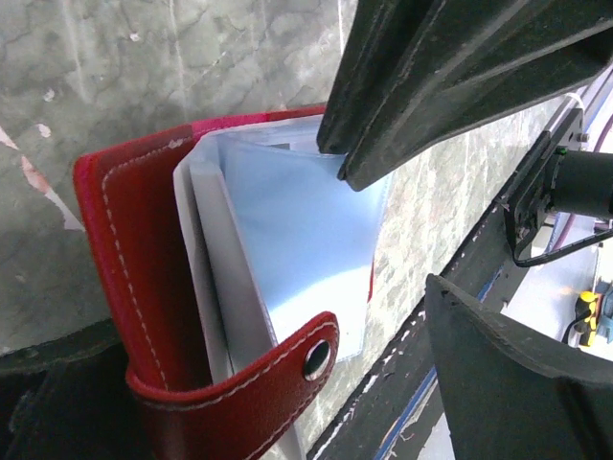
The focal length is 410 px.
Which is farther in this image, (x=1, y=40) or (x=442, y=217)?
(x=442, y=217)

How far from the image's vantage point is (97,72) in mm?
117

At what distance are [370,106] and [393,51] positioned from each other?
0.016 m

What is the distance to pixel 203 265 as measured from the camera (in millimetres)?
104

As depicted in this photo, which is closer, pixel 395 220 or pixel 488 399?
pixel 488 399

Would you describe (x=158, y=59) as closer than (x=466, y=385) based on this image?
No

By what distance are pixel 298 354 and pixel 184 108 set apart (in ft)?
0.297

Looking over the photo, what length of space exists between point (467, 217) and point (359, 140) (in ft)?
0.720

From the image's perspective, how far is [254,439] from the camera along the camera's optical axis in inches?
3.10

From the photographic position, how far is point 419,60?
0.299 ft

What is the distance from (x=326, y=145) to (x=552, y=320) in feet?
1.943

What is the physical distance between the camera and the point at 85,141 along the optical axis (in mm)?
119

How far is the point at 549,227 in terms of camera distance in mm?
451

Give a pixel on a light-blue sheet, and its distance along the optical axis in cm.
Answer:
(316, 241), 13.0 cm

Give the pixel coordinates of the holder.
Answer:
(124, 249)

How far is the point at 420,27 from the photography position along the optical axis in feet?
0.290

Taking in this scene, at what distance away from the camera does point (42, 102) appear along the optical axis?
0.362 feet

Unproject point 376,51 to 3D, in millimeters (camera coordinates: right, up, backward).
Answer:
(17, 43, -99)

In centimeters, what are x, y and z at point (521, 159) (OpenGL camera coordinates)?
(19.8, 6.5, -36.5)
